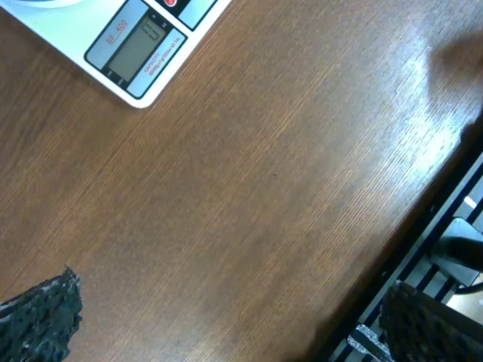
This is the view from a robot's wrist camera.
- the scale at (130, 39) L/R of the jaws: Left.
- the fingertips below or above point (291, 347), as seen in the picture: Above.
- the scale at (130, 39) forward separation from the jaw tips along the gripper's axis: 0.219 meters.
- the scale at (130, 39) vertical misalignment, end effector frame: Up: 0.059 meters.
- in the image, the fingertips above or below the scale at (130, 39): Below.
